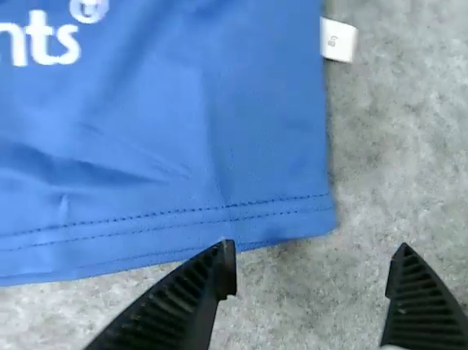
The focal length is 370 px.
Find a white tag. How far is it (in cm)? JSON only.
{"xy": [337, 36], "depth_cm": 15.6}
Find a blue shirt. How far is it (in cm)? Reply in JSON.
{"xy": [164, 133], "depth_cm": 15.4}
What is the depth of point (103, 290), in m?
0.160
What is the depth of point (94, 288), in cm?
16.0
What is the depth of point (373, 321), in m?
0.173
